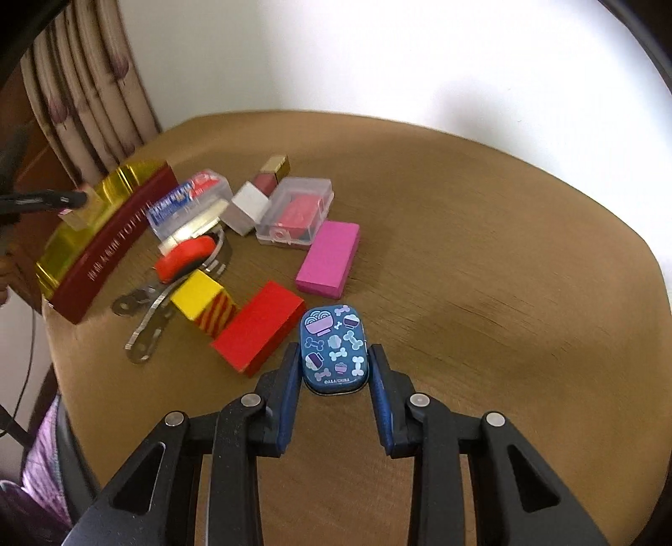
Please tell me the depth of the point at (181, 247) as seen from the camera. In mm, please. Just the number.
Answer: 183
distance from camera to the point at (538, 229) (mm)? Just the number.
Answer: 215
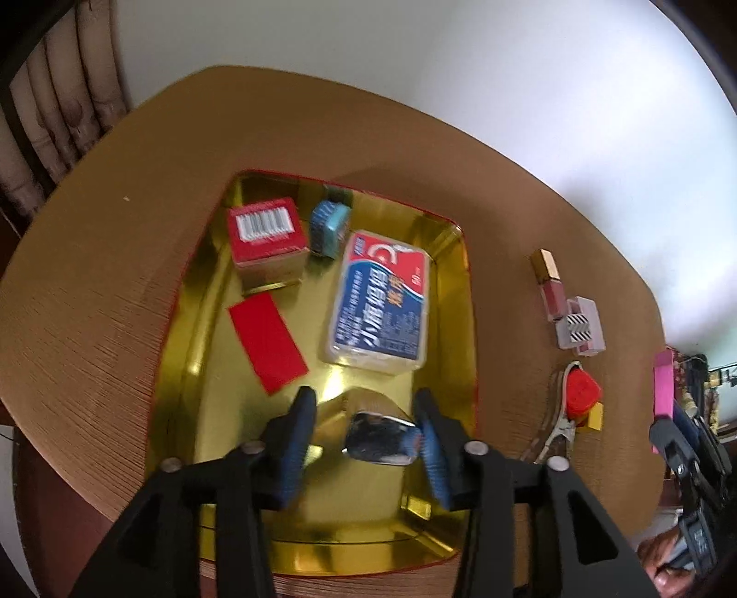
Please tell me the depth of the point at (424, 136) as seen from the camera. In mm, please. Just the number.
Answer: 344
distance from camera to the point at (306, 281) (mm)? Just the number.
Answer: 212
